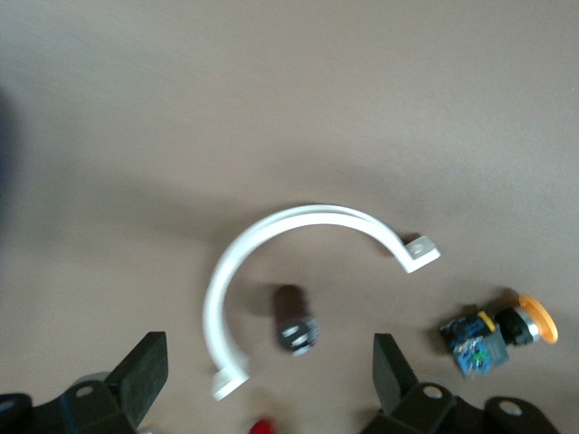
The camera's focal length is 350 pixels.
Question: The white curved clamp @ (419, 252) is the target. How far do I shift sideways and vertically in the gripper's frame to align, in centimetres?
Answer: right: 10.0 cm and up: 3.2 cm

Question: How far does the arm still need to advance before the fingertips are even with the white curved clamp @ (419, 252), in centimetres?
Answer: 8.8 cm

